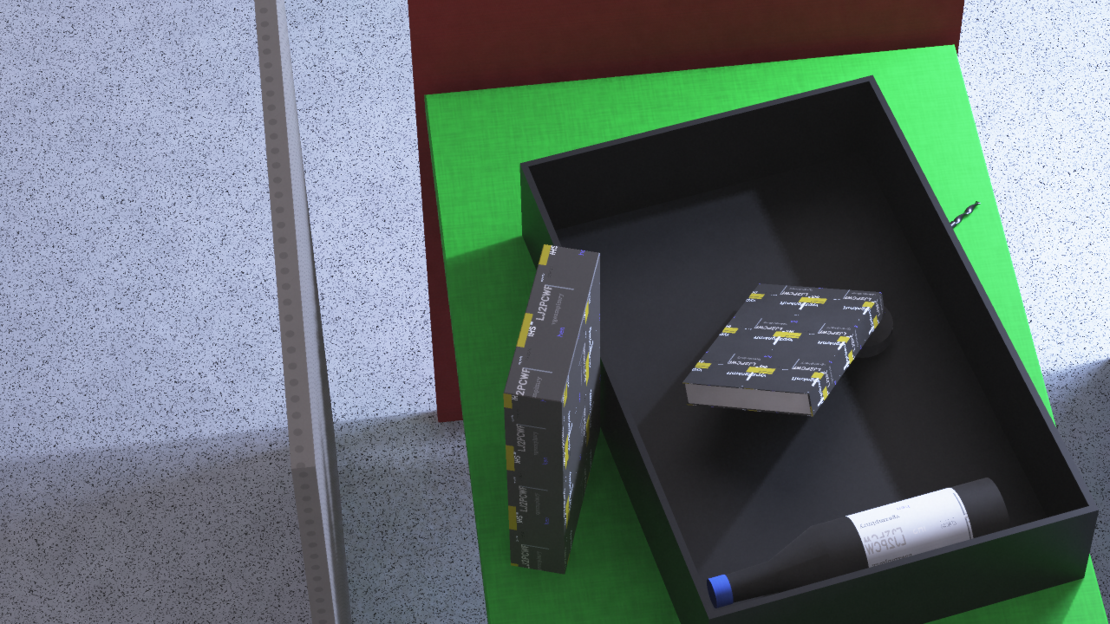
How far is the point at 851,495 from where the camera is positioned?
10.483 feet

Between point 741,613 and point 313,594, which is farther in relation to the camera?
point 741,613

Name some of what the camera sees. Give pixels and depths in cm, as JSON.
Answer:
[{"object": "bottle", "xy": [870, 541], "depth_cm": 307.1}]

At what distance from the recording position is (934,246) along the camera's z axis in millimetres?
3312

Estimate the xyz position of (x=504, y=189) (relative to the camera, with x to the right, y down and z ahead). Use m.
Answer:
(-0.056, -0.135, 3.457)

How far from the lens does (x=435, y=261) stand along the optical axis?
380.6cm

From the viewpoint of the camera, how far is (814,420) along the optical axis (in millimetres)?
3254

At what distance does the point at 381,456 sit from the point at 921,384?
97.2 cm

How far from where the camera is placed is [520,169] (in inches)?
130.92

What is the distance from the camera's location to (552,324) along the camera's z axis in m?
2.971

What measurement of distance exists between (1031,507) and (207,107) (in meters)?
1.638

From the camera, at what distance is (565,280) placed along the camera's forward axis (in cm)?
300.4

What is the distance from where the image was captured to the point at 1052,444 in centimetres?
310.2

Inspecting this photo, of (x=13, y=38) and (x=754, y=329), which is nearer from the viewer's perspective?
(x=754, y=329)

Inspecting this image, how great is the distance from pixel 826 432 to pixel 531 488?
1.218 ft

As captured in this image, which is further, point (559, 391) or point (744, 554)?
point (744, 554)

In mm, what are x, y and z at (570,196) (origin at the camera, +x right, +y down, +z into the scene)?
(16, -125, 3379)

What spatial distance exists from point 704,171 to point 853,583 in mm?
600
